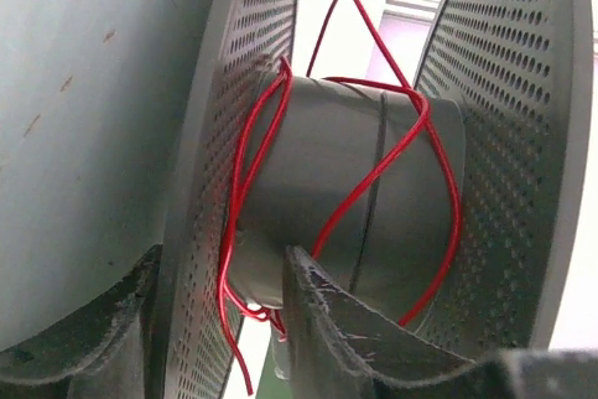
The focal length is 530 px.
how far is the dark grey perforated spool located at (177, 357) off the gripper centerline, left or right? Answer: Left by 1.1 centimeters.
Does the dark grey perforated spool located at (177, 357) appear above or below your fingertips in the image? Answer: Below.
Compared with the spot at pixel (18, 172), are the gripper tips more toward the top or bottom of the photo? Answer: Bottom.
